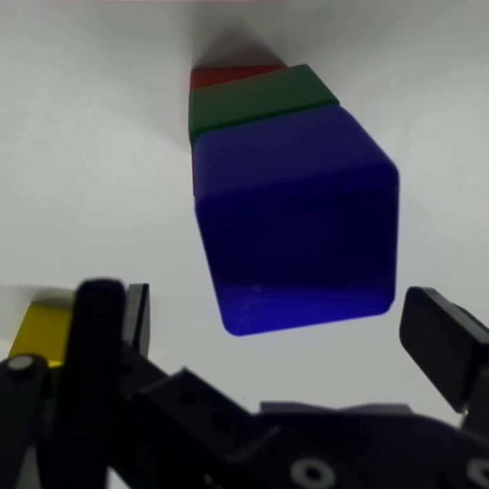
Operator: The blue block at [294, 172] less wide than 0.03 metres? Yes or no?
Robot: no
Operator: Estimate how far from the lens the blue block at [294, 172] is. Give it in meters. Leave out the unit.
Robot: 0.120
